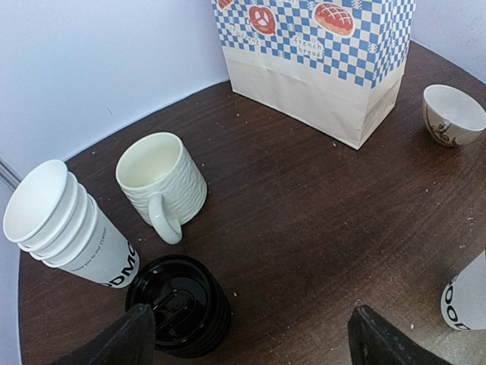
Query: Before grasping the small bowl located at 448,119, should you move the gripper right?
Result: yes
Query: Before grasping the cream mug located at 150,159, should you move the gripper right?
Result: no
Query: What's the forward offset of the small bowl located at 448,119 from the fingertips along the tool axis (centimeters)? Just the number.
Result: 23.0
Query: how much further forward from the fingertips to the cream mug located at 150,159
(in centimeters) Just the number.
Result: 24.7
